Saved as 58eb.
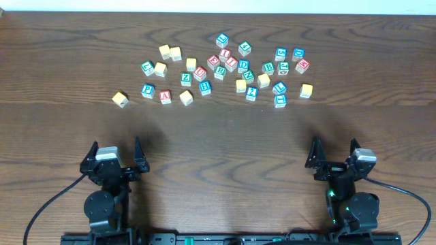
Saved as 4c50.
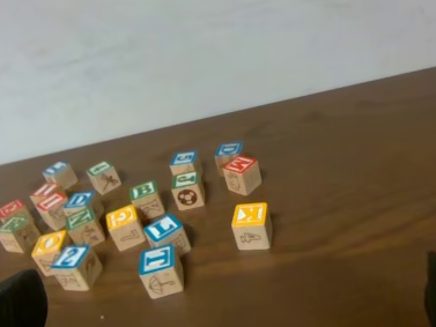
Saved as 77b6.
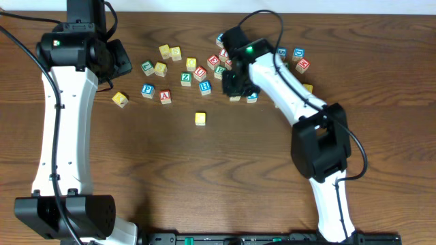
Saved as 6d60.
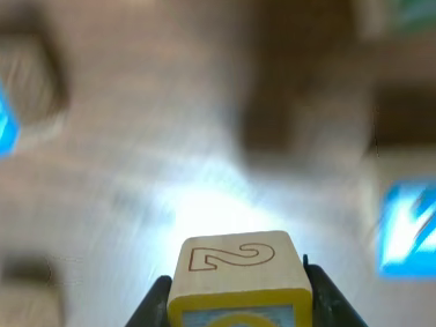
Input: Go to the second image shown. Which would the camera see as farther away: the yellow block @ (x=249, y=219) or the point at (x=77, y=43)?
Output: the point at (x=77, y=43)
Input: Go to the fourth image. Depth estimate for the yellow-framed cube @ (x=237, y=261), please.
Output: 8.6 cm
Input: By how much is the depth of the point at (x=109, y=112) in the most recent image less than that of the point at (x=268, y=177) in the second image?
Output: 29.2 cm
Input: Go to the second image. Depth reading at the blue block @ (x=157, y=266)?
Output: 31.0 cm
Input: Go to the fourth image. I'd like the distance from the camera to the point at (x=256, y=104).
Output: 13.3 cm
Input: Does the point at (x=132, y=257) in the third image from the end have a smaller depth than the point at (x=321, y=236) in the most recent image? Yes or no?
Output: no
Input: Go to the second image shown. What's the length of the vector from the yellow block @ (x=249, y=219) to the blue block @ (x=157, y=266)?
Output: 8.8 cm
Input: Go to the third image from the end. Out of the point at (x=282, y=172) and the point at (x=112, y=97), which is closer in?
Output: the point at (x=282, y=172)
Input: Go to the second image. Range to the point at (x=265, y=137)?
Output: 51.9 cm
